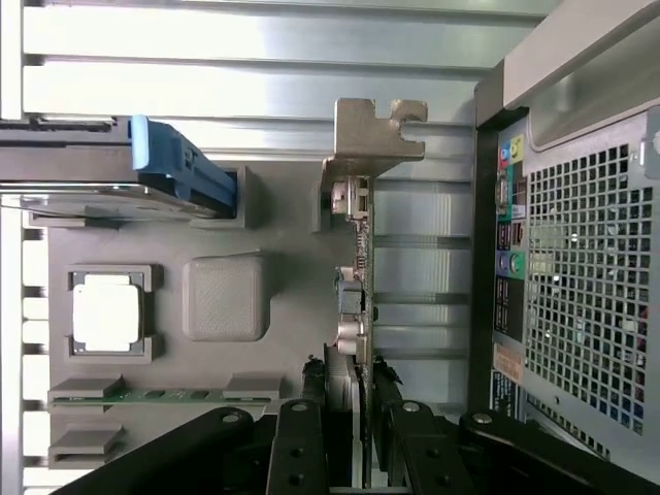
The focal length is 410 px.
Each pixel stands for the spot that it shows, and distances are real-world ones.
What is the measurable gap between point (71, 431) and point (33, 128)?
0.756ft

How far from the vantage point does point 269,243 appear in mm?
276

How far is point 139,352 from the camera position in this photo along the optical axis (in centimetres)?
26.4

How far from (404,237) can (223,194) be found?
0.436ft

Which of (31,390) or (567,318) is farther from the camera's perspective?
(31,390)

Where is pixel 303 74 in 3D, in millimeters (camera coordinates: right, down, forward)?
(-18, -123, 281)

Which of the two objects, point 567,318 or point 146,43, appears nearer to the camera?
point 567,318

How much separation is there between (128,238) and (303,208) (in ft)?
0.39

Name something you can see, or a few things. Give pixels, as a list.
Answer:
- gpu (357, 259)

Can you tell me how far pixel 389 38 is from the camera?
0.28 metres

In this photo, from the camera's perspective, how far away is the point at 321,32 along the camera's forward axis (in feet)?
0.92

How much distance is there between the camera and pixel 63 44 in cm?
27.7

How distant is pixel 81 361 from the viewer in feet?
0.86

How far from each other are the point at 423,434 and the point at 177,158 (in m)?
0.11

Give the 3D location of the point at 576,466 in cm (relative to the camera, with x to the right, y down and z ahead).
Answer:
(5.0, 4.3, 8.1)

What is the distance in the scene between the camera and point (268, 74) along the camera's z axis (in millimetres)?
280

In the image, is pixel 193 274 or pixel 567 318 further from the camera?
pixel 567 318

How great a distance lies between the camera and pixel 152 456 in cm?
8.3
